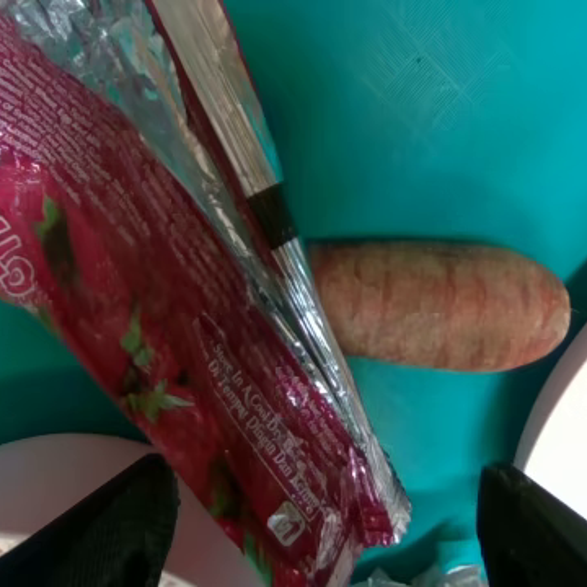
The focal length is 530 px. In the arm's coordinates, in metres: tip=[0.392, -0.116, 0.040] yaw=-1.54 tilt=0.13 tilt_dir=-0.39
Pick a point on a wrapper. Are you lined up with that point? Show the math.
Wrapper: at (64, 108)
Going straight down, the gripper lands at: (324, 482)
Error right in the image ≈ -0.039 m
Error up in the image ≈ 0.062 m
Image right, in the arm's axes = (cos(yaw), sin(yaw)) = (cos(-1.54), sin(-1.54)) = (0.031, -1.000)
Image up, in the arm's axes = (-sin(yaw), cos(yaw)) = (1.000, 0.031)
Move = error right * image right + error up * image up = -0.039 * (0.031, -1.000) + 0.062 * (1.000, 0.031) = (0.061, 0.041) m
New position = tip + move = (0.392, -0.116) + (0.061, 0.041) = (0.453, -0.075) m
Distance to move = sqrt(0.061^2 + 0.041^2) = 0.073 m
Lined up (within 0.02 m)? 0.073 >= 0.02, so no
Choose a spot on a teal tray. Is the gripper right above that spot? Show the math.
Teal tray: at (547, 127)
Going straight down, the gripper lands at: (324, 482)
Error right in the image ≈ 0.051 m
Error up in the image ≈ 0.059 m
Image right, in the arm's axes = (cos(yaw), sin(yaw)) = (cos(-1.54), sin(-1.54)) = (0.031, -1.000)
Image up, in the arm's axes = (-sin(yaw), cos(yaw)) = (1.000, 0.031)
Move = error right * image right + error up * image up = 0.051 * (0.031, -1.000) + 0.059 * (1.000, 0.031) = (0.061, -0.049) m
New position = tip + move = (0.392, -0.116) + (0.061, -0.049) = (0.453, -0.165) m
Distance to move = sqrt(0.061^2 + (-0.049)^2) = 0.078 m
Lined up (within 0.02 m)? 0.078 >= 0.02, so no
